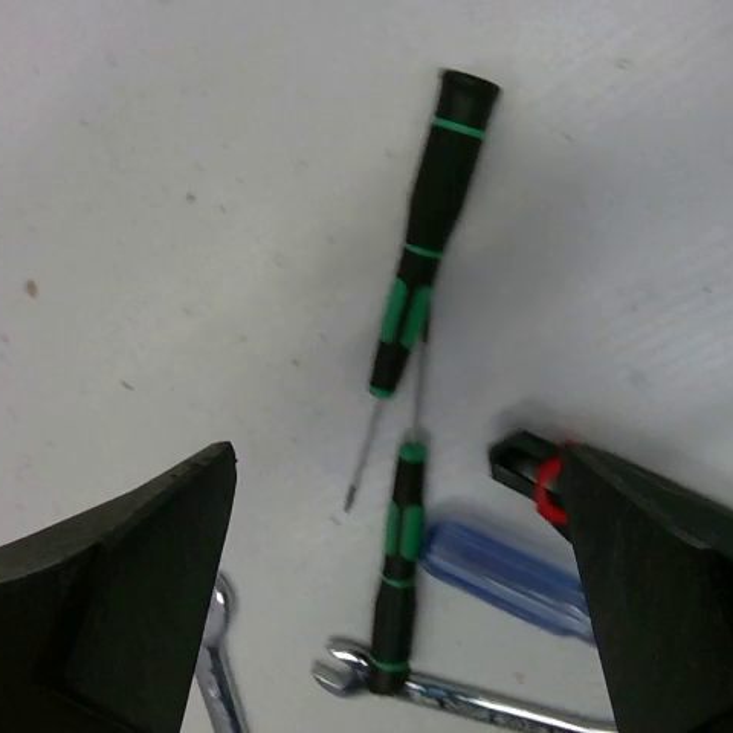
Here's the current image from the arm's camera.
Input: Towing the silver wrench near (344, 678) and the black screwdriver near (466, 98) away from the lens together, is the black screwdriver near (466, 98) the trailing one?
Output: yes
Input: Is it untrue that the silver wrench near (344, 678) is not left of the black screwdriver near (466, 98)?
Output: yes
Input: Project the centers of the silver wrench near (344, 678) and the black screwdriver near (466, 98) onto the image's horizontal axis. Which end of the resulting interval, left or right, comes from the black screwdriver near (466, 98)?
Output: right
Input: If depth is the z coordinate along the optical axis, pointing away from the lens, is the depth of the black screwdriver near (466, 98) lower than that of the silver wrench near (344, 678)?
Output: yes
